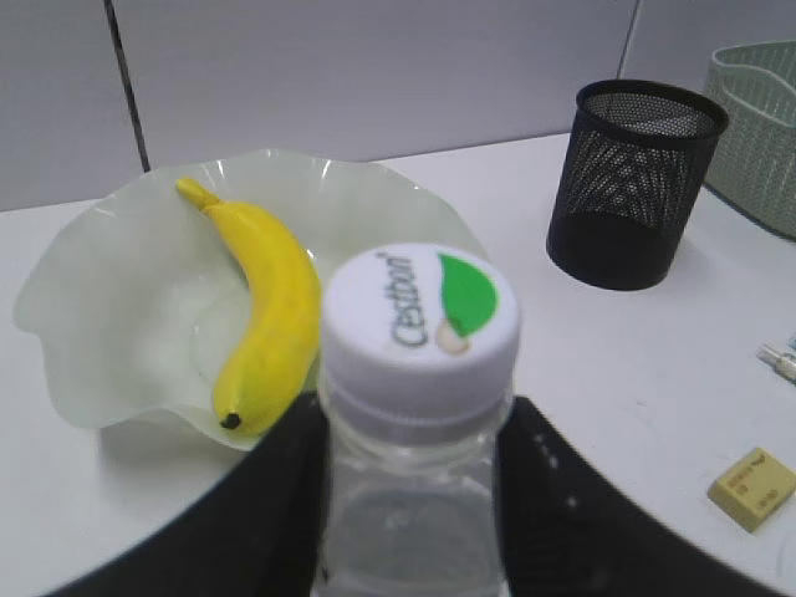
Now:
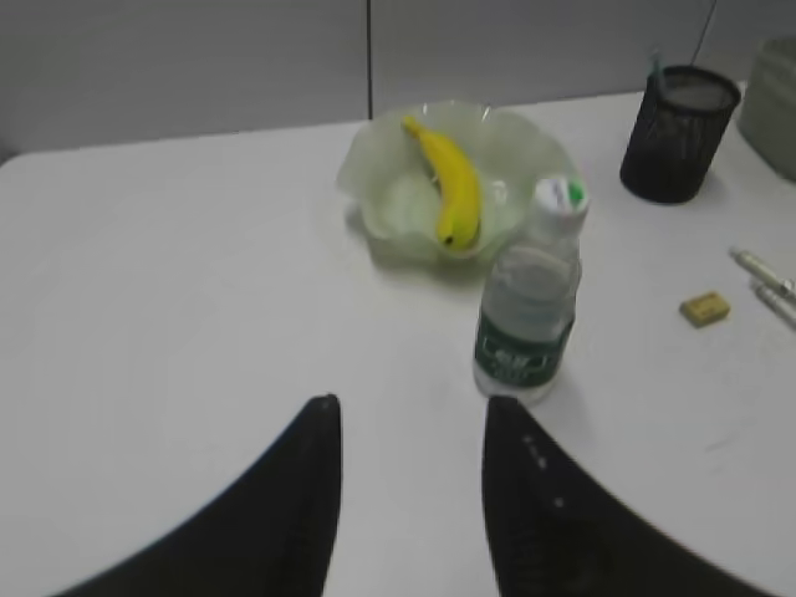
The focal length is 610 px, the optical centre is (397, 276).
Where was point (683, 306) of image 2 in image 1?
[715, 489]
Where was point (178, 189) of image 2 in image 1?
out of view
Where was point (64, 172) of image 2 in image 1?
out of view
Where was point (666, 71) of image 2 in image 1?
[602, 85]
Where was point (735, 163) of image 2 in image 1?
[709, 223]
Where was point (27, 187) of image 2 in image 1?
out of view
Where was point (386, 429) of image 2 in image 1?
out of view
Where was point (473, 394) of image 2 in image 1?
out of view
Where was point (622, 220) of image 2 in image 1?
[565, 324]
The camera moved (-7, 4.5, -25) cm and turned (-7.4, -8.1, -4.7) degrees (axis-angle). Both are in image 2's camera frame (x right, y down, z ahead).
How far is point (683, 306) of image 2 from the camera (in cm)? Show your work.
Same point in image 1: (715, 489)
Lens distortion: small
Corrected for the turn = (715, 489) rotated by (7.4, 8.1, 4.7) degrees = (801, 448)
Parallax in y = 448 - 306 = 142 px
Pixels from centre = 448 - 276 = 172 px
Depth = (focal length × move down - pixels from centre × move ahead) / parallax = (610 × 4.5 - 172 × (-25)) / 142 = (2745 - (-4300)) / 142 = 7045 / 142 = 49.6 cm
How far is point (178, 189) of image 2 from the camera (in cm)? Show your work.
Same point in image 1: out of view, so can't triangulate
Estimated depth ≈ 61.2 cm
